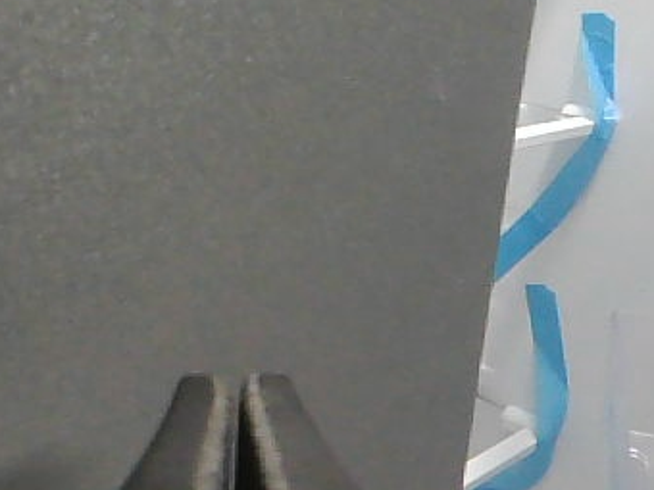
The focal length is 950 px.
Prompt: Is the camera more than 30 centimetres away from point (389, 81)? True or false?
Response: False.

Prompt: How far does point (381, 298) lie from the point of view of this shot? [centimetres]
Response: About 26.8 centimetres.

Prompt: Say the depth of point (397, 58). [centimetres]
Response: About 24.0 centimetres.

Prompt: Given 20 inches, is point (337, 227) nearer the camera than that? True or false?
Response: True.

